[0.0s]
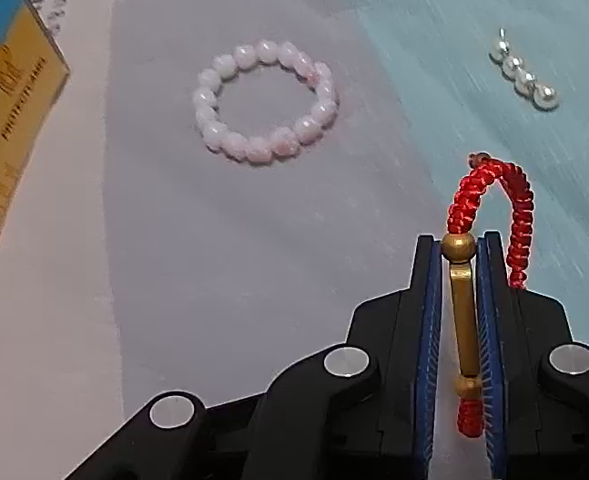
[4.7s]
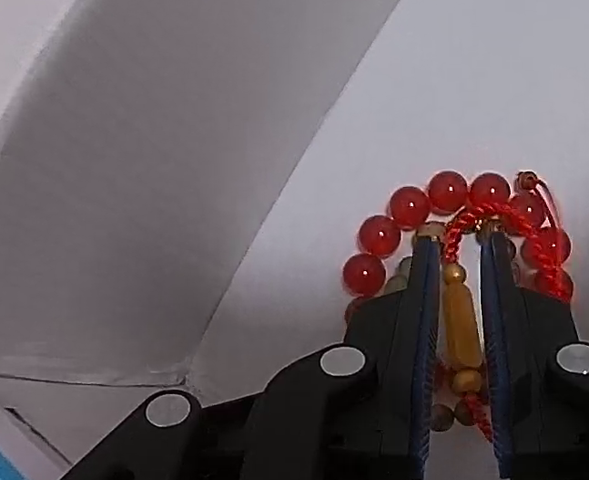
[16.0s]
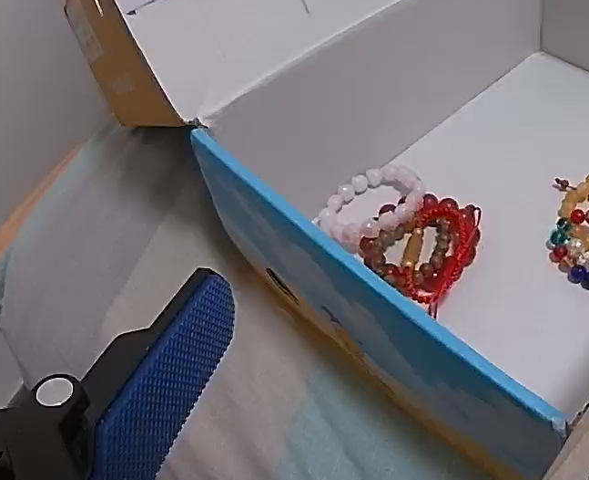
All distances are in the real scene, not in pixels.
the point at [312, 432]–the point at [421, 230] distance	14.3 centimetres.
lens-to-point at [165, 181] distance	43.3 centimetres.
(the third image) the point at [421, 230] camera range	34.7 centimetres.
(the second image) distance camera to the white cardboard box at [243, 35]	14.7 centimetres.
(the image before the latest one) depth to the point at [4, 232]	11.0 centimetres.
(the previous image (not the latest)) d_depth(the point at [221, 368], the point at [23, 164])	9.3 centimetres.
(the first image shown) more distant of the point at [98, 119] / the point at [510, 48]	The point at [98, 119].
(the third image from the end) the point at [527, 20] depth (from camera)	24.9 centimetres.
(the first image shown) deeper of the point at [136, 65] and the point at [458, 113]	The point at [136, 65].
